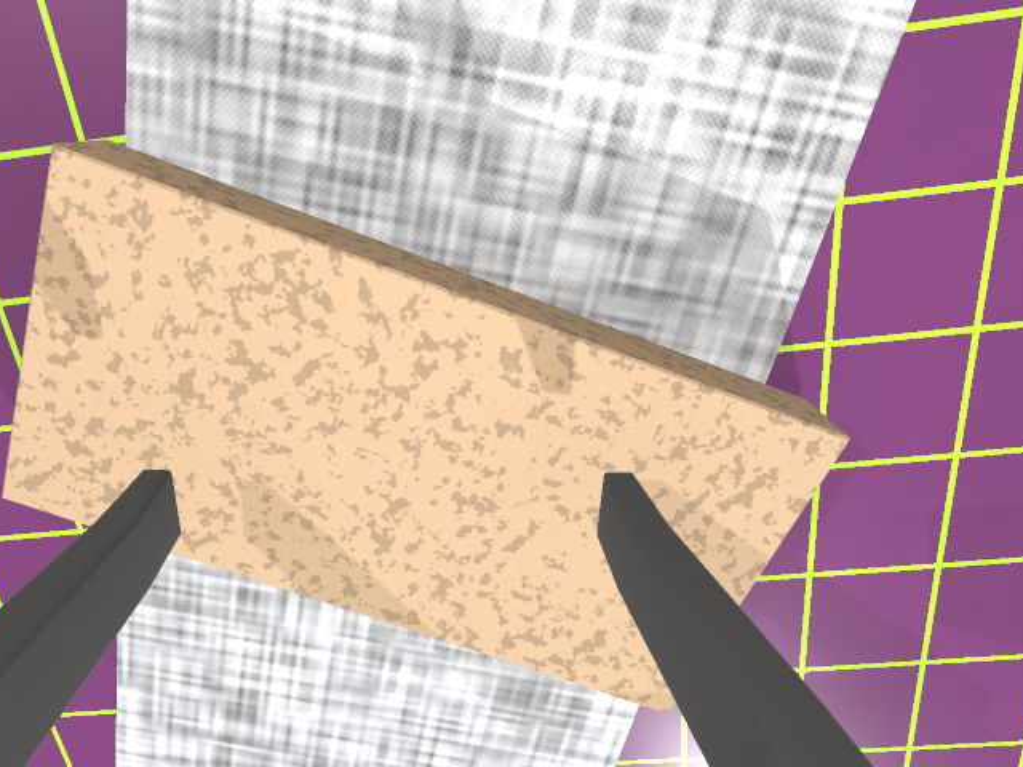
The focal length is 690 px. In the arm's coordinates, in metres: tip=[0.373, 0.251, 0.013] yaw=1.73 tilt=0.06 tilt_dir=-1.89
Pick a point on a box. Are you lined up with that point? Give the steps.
Box: pixel (381, 421)
Going straight down, the gripper lands at: (396, 466)
Gap right in the image ≈ -0.004 m
Gap up in the image ≈ 0.015 m
Image right, in the arm's axes = (cos(yaw), sin(yaw)) = (cos(1.73), sin(1.73)) = (-0.159, 0.987)
Image up, in the arm's axes = (-sin(yaw), cos(yaw)) = (-0.987, -0.159)
Move = gap right × image right + gap up × image up = -0.004 × (-0.159, 0.987) + 0.015 × (-0.987, -0.159) = (-0.014, -0.006) m
New position = tip + move = (0.373, 0.251) + (-0.014, -0.006) = (0.359, 0.245) m
Distance to move = √((-0.014)² + (-0.006)²) = 0.015 m
Lined up (within 0.02 m)? 0.015 < 0.02, so yes
